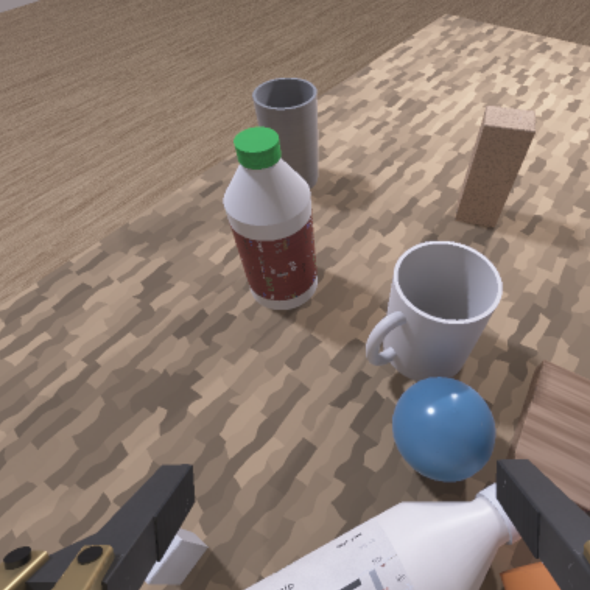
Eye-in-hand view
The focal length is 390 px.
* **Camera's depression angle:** 53 degrees
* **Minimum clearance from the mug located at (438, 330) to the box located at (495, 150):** 5.0 inches
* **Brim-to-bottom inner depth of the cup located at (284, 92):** 4.0 inches
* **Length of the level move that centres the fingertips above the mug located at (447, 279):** 6.3 inches
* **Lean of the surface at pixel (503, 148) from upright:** 0 degrees
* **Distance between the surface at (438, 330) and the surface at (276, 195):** 5.7 inches
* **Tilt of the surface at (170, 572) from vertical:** 0 degrees
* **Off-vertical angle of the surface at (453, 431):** 67 degrees
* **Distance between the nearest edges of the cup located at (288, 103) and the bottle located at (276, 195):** 3.9 inches
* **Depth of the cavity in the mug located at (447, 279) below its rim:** 3.4 inches
